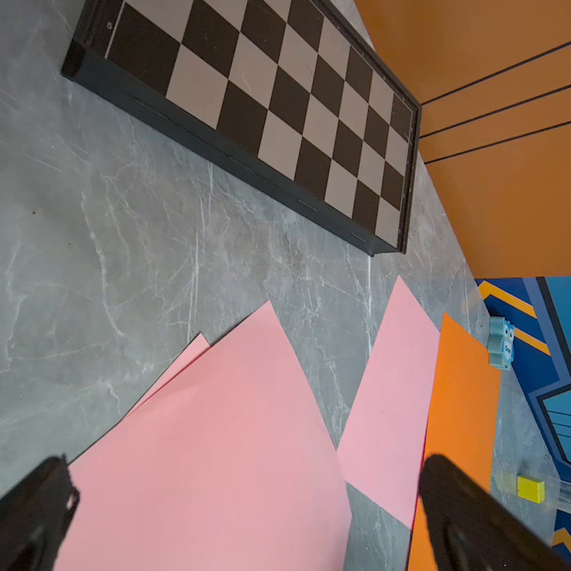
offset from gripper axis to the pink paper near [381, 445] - 140 millimeters right, 241 millimeters down.
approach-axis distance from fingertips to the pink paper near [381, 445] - 203 millimeters.
